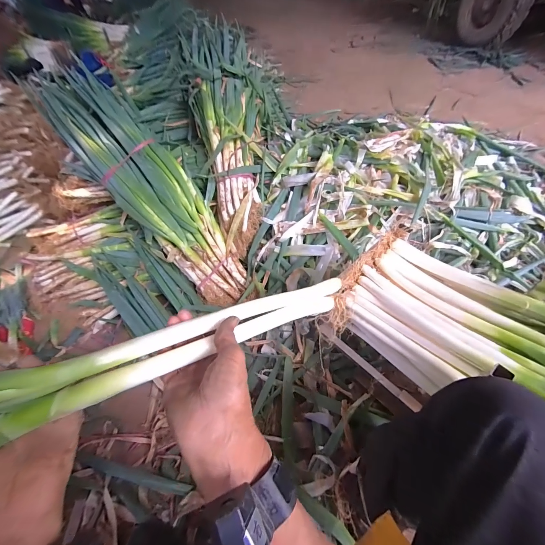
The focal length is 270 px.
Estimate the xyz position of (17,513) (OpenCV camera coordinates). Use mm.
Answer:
(-208, 196, 216)

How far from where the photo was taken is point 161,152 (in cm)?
92.6

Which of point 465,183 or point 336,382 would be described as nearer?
point 336,382

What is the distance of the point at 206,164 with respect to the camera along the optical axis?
40.53 inches

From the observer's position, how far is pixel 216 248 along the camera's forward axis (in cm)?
96.3

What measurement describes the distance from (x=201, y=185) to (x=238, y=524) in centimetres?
106.1

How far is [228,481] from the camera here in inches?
8.52

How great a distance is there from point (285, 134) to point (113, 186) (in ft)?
2.485

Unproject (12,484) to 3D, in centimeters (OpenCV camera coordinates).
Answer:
(-21.6, 17.5, 22.0)

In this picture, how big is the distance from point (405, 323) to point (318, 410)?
0.342 meters

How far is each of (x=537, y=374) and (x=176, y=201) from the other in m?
1.021

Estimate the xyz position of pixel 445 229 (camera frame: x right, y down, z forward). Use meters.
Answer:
(0.616, -0.155, 0.947)

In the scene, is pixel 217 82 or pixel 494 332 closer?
pixel 494 332

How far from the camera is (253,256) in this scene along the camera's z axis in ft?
3.386

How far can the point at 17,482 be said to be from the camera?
222 millimetres

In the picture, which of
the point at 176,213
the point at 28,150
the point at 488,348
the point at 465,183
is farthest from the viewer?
the point at 28,150

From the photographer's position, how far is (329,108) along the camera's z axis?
7.689 feet

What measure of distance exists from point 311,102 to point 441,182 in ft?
6.242

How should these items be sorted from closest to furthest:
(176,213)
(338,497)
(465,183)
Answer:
(338,497) → (176,213) → (465,183)

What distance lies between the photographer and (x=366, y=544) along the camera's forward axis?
378mm

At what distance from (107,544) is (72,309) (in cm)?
74.9

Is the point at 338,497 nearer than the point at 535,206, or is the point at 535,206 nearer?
the point at 338,497

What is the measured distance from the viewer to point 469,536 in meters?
0.292
